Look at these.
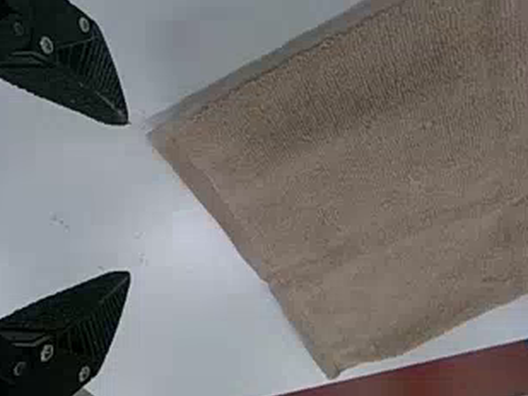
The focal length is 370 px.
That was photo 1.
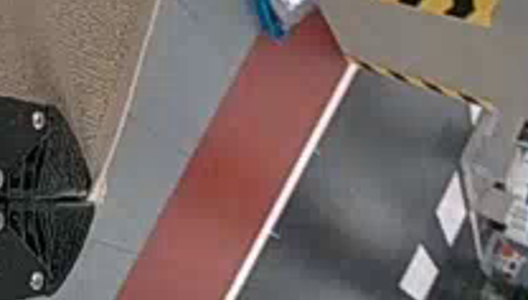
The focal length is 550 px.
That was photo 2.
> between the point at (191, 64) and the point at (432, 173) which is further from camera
The point at (432, 173)
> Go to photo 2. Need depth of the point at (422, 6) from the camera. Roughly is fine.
207 centimetres
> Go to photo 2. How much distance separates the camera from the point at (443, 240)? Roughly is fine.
708 centimetres
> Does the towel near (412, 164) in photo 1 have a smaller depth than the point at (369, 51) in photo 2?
Yes
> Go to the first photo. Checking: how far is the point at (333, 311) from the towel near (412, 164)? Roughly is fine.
16 centimetres
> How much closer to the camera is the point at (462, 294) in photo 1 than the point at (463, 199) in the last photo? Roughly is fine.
695 centimetres
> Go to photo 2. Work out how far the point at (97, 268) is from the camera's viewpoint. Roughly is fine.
194 centimetres
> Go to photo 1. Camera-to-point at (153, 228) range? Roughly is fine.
28 centimetres
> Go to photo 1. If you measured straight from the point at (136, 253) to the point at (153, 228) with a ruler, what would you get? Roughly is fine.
3 centimetres
